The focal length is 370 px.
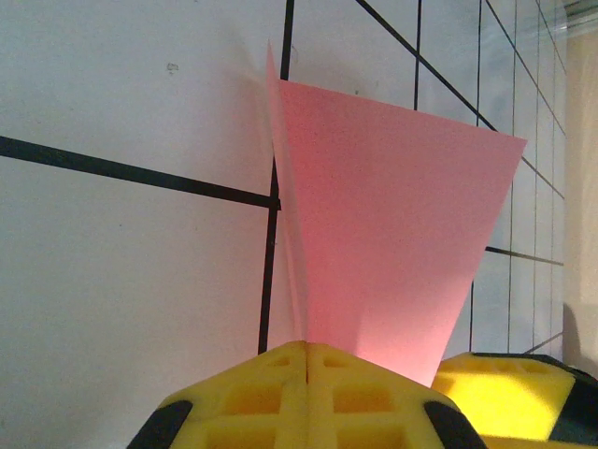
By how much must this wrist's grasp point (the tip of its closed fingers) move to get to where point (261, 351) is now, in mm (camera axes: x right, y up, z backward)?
(-14, -8, -30)

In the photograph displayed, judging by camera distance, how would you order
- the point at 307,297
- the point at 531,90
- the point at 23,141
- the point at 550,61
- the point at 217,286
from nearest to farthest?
the point at 23,141 < the point at 217,286 < the point at 307,297 < the point at 531,90 < the point at 550,61

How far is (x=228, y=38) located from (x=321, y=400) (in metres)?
0.106

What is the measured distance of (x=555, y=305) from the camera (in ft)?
1.655

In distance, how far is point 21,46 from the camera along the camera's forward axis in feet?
0.252

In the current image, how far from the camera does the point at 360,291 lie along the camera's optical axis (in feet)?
0.486

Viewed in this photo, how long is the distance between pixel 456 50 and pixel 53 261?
0.878 feet

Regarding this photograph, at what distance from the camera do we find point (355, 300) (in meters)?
0.147

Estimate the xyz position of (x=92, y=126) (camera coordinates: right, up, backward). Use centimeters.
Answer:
(-4.9, 2.4, -8.7)

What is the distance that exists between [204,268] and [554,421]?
15.2 centimetres

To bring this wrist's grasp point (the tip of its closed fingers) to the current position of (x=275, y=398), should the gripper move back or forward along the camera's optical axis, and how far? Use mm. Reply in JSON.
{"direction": "back", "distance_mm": 23}

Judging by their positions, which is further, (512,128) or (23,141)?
(512,128)

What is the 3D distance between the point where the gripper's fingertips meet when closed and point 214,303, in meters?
0.033

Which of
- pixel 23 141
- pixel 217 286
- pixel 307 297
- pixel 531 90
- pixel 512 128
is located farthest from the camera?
pixel 531 90

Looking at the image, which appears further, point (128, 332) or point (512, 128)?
point (512, 128)

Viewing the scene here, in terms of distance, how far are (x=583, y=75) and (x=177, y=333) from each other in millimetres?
781

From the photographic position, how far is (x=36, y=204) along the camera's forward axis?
0.079 meters

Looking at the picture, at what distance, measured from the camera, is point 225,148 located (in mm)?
114

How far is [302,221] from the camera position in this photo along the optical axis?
0.443ft

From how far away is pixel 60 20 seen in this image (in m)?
0.082

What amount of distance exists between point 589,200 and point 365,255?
63.4cm

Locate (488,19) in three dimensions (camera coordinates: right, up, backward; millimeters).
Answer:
(156, 169, -299)

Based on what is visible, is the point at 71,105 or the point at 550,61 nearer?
the point at 71,105

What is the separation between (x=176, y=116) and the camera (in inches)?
4.02

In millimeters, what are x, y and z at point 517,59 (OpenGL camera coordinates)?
(219, 166, -364)

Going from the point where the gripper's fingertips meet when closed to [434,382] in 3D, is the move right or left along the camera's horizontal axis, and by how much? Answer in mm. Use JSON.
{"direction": "right", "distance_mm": 57}
